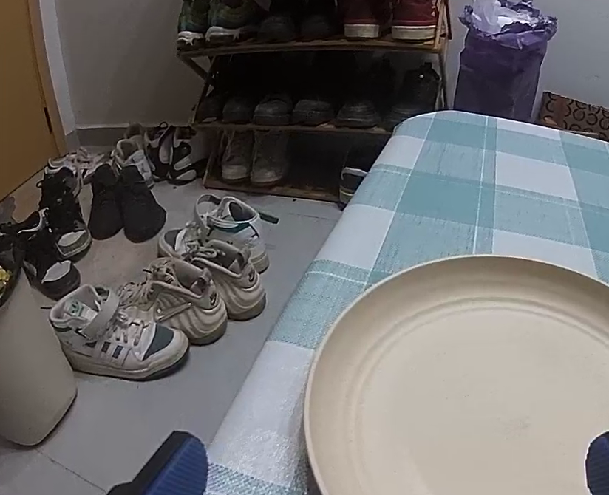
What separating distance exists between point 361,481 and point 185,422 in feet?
2.053

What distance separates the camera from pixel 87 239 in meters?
1.129

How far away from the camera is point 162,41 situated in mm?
1427

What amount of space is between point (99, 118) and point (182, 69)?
514 mm

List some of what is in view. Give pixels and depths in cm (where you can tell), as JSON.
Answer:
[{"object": "bin", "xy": [2, 359]}, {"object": "purple bag", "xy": [505, 63], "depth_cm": 78.0}, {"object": "shoe rack", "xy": [312, 12], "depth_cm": 96.3}]

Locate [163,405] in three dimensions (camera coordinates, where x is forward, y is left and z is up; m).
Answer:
(0.738, 0.257, -0.265)

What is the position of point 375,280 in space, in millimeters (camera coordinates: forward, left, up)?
(272, -43, -20)

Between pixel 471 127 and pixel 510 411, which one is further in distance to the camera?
pixel 471 127

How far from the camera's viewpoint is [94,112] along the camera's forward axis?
1.716 metres

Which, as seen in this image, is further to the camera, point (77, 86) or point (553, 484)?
point (77, 86)

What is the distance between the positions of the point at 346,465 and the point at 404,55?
1.159 m

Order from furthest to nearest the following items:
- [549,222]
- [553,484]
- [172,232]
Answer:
[172,232], [549,222], [553,484]

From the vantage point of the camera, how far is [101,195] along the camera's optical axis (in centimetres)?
120.6

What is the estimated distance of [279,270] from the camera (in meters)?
1.010

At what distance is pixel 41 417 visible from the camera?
0.665 m

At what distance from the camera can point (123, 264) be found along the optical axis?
1062 mm

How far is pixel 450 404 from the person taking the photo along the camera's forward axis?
0.622 ft

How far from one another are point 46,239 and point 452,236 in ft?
3.507
